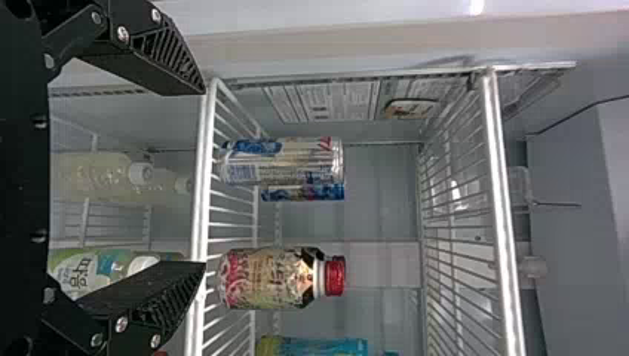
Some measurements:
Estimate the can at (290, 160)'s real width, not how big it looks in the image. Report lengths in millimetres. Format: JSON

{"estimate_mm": 50}

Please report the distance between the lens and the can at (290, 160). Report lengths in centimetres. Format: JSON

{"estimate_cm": 33.9}

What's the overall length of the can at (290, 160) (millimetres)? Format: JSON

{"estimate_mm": 131}

